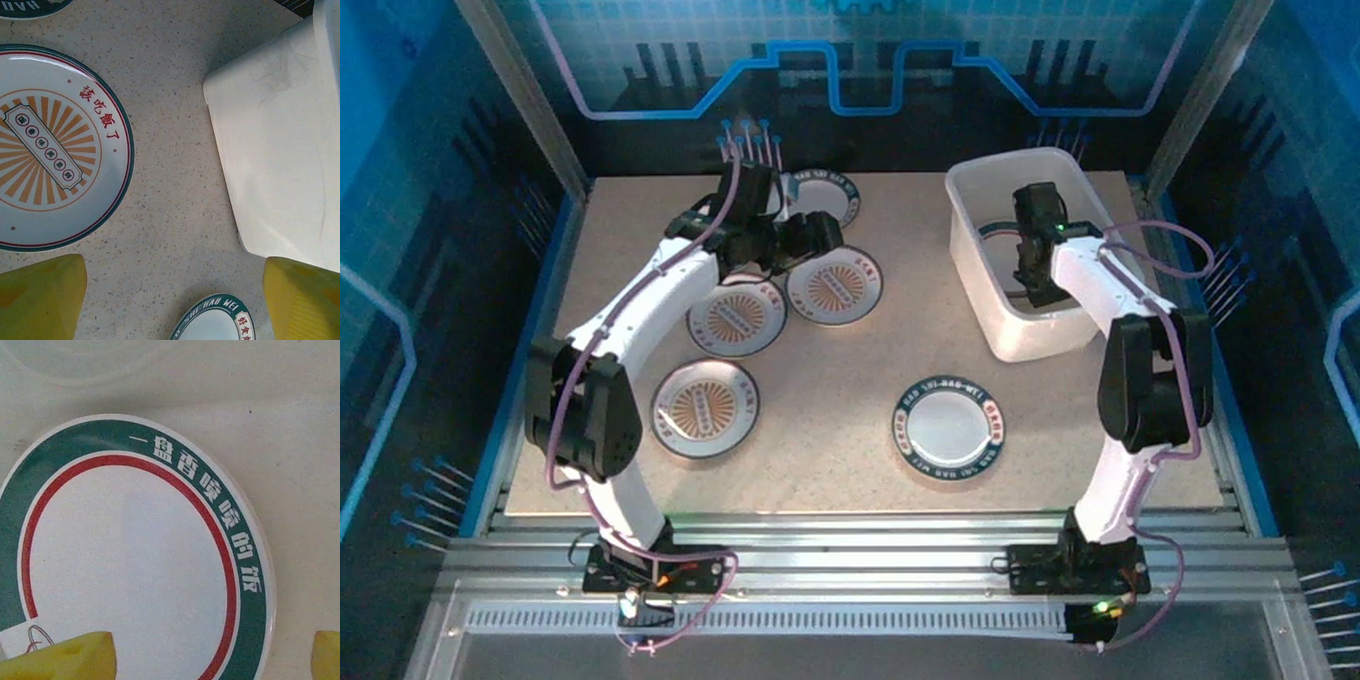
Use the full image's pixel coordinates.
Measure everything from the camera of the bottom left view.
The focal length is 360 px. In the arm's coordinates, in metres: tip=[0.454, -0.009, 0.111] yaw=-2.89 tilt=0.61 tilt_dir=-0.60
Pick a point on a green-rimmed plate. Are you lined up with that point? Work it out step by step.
Green-rimmed plate: pixel (130, 571)
Spot straight below the gripper: (291, 585)
Offset right in the picture: about -0.089 m
Offset up in the picture: about 0.004 m
Picture right, in the arm's axes = (cos(yaw), sin(yaw)) = (cos(-2.89), sin(-2.89)) = (-0.969, -0.249)
Picture up, in the arm's axes = (-sin(yaw), cos(yaw)) = (0.249, -0.969)
Move = offset right * picture right + offset up * picture up = -0.089 * (-0.969, -0.249) + 0.004 * (0.249, -0.969) = (0.087, 0.018) m
Target = tip + move = (0.454, -0.009) + (0.087, 0.018) = (0.541, 0.009) m
Distance to move = sqrt(0.087^2 + 0.018^2) = 0.089 m
Lined up (within 0.02 m)? 0.089 >= 0.02, so no
